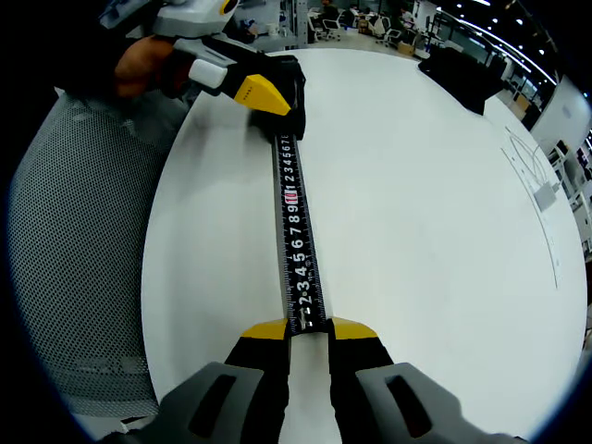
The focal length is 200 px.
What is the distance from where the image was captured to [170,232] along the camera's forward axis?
15.6 cm

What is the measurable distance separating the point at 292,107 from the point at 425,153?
163mm

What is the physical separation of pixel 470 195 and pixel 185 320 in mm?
317

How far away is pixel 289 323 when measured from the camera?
10.7 cm

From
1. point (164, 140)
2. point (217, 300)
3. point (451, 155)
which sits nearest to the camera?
point (217, 300)

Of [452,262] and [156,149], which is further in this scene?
[156,149]

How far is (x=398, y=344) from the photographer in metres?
0.115

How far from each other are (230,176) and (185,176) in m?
0.060

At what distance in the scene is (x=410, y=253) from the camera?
14.4cm

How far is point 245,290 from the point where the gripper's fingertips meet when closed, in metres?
0.050

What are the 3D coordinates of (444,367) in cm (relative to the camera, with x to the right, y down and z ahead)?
(11.8, 11.9, 10.0)

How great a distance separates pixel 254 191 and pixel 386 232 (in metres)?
0.119

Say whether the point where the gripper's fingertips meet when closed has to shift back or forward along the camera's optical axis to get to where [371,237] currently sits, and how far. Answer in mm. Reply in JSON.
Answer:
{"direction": "forward", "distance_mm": 26}

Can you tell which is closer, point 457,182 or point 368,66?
point 457,182

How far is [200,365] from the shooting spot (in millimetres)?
109

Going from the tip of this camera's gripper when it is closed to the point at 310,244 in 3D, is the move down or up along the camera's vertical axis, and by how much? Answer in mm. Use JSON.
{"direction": "up", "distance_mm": 49}

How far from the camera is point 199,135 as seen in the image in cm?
21.4

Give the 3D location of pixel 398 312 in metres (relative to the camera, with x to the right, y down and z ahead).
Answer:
(0.071, 0.064, 0.126)

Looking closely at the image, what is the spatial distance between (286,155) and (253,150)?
47 mm

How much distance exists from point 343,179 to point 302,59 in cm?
37.8

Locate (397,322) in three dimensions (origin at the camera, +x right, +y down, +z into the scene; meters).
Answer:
(0.070, 0.071, 0.122)

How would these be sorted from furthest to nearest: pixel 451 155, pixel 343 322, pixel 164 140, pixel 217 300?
pixel 164 140 → pixel 451 155 → pixel 217 300 → pixel 343 322

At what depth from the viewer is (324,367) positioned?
11.1 centimetres

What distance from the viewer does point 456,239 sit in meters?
0.148

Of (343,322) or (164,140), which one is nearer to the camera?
(343,322)

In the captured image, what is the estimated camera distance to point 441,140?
0.681ft

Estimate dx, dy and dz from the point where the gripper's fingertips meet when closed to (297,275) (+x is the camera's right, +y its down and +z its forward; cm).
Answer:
(-0.8, -3.0, 0.2)
